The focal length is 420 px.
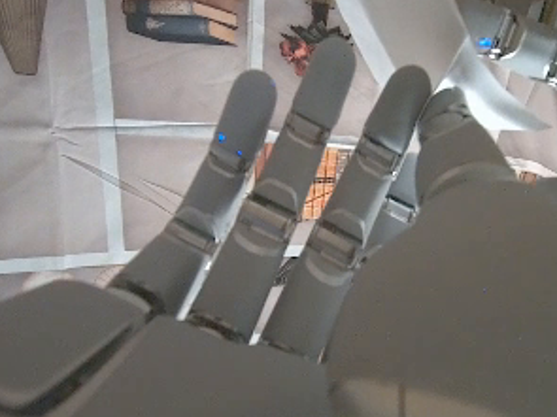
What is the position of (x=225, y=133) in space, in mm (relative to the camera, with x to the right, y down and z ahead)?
(-14, -20, 129)

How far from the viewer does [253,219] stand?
114 millimetres

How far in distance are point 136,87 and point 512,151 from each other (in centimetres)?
58.7

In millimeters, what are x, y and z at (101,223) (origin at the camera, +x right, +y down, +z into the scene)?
(-220, 21, 567)

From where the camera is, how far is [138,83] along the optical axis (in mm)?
533

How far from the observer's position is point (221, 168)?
0.409 feet

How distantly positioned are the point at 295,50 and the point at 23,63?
0.302 m

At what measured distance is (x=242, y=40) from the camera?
544 mm

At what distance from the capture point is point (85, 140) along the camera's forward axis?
53.8 cm

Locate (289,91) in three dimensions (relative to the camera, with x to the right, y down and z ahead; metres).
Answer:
(0.019, -0.141, 0.573)

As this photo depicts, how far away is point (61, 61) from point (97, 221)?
0.173m

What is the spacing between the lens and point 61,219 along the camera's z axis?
1.825 feet

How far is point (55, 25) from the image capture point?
0.501m

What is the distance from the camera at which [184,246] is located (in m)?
0.108

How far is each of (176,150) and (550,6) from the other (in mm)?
460

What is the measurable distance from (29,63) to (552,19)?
0.510m

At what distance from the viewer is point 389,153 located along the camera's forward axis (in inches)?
4.79
